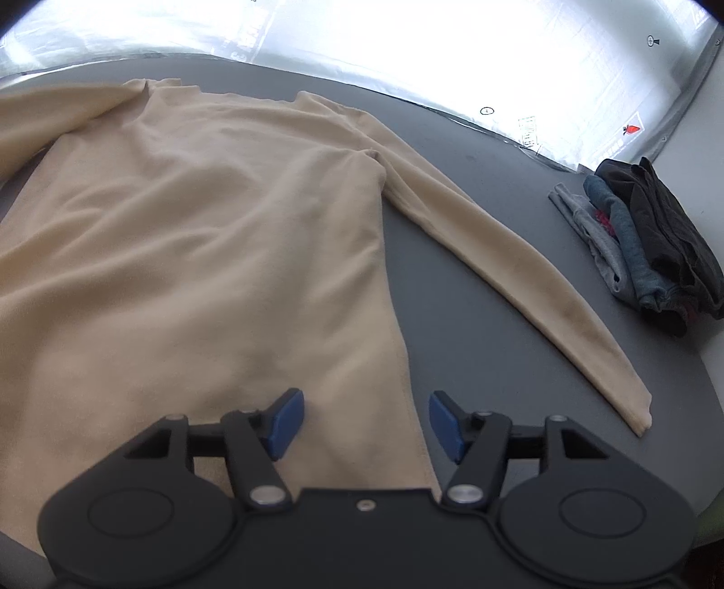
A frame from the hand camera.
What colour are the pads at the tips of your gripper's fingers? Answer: Blue
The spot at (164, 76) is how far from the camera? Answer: 348 mm
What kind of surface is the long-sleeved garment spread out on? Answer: A smooth, plain grey surface
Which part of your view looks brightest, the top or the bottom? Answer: The top is brightest, where light comes through the pale plastic sheeting.
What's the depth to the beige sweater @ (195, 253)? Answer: 192 mm
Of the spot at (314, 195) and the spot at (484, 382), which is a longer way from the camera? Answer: the spot at (314, 195)
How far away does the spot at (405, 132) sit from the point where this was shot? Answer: 436 mm
